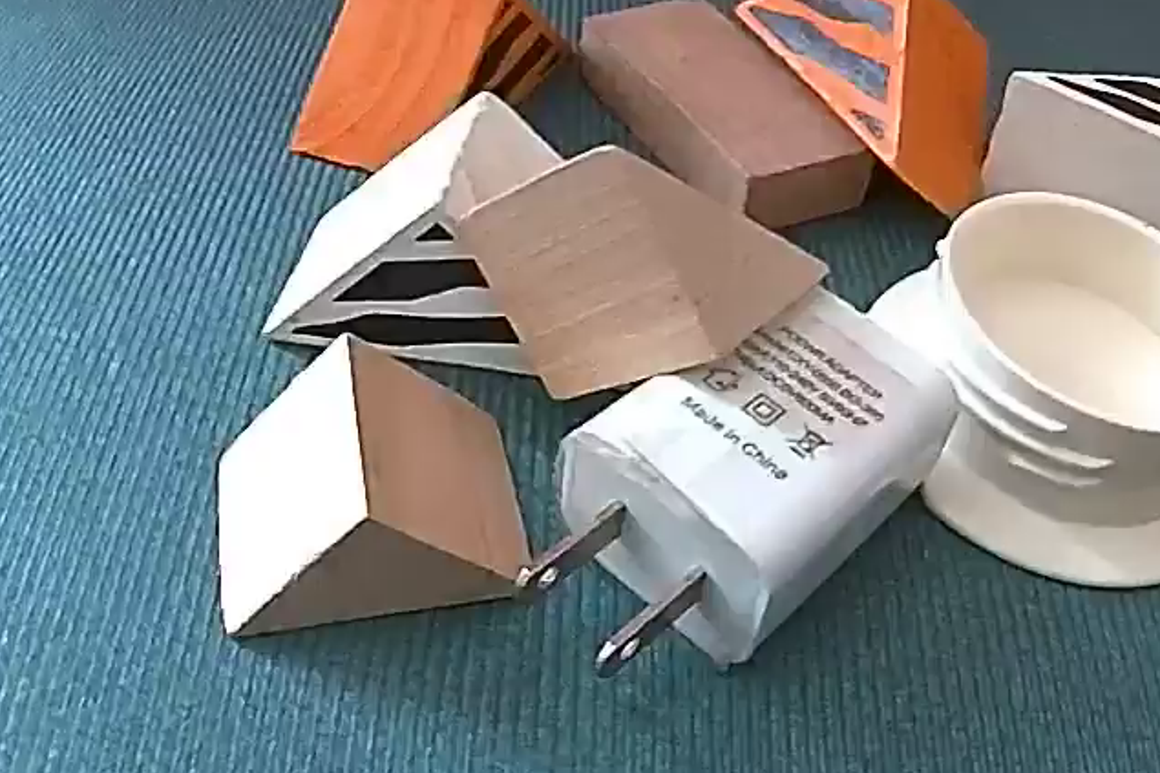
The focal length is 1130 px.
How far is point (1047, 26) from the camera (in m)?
0.236
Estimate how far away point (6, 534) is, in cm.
14.4
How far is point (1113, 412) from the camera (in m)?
0.135
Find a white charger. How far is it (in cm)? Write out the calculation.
Pixel: (711, 488)
Opposite edges: (634, 388), (824, 578)
Span in pixels = √((824 - 634)² + (578 - 388)²) = 269 px
Actual span ≈ 3.0 cm
Distance from the camera = focal length · actual span / span in pixels = 1130 · 3.0 / 269 = 12.6 cm
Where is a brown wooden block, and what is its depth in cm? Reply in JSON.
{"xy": [722, 117], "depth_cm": 17.7}
